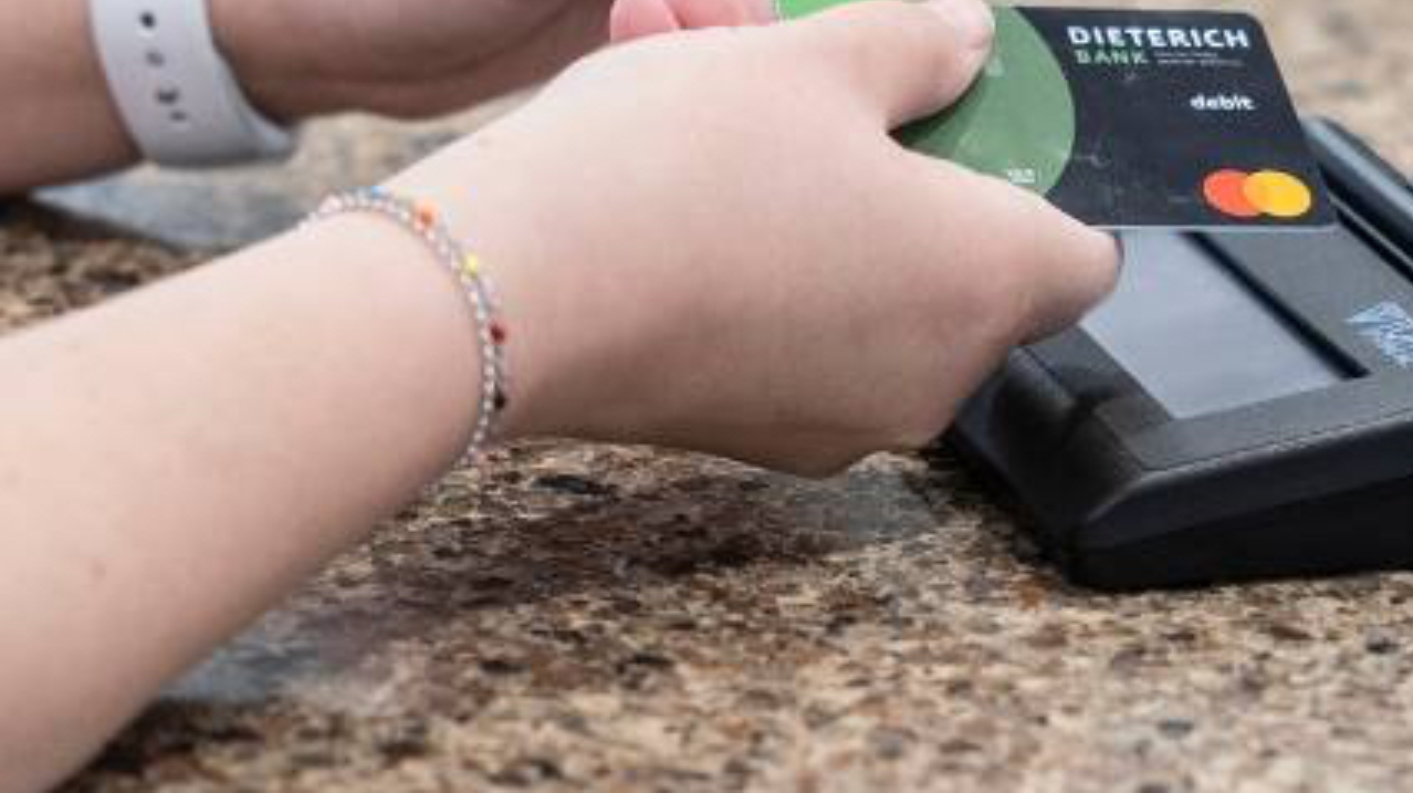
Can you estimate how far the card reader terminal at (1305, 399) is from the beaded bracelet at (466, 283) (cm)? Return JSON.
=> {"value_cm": 15}
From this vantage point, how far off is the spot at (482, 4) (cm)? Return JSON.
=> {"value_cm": 93}
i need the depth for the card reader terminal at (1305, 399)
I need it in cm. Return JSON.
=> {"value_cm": 78}
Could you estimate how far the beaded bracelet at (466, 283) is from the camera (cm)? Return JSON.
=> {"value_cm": 73}
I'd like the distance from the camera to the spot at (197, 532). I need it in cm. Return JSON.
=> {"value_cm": 71}
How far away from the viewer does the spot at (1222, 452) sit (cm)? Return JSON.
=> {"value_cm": 77}
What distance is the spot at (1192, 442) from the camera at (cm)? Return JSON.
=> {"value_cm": 77}
